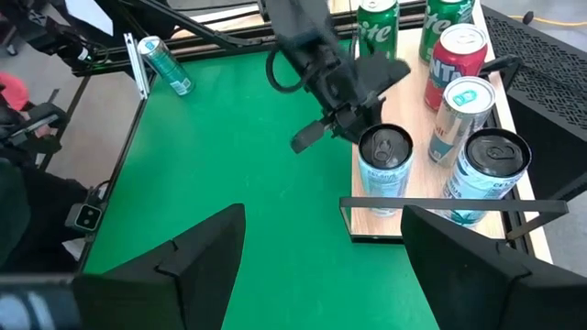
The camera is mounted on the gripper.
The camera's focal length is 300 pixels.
Which side of centre, left or right, is the only one the slim blue-and-silver can at <458, 117> is absent from?
left
Measured horizontally, which side edge of the photo is a shorter distance from the white can at <384, 171>: right or left?
right
If the gripper must move toward the white can at <384, 171>, should it shift left or right in this view?
right
